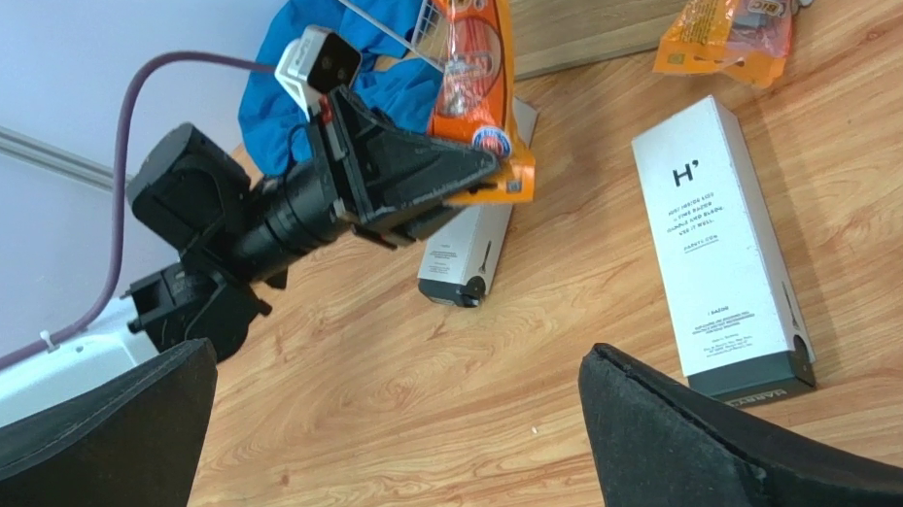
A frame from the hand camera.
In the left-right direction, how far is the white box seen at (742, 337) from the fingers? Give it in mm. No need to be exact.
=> Right: 182 mm.
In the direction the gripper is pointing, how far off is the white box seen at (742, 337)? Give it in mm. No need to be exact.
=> 106 mm.
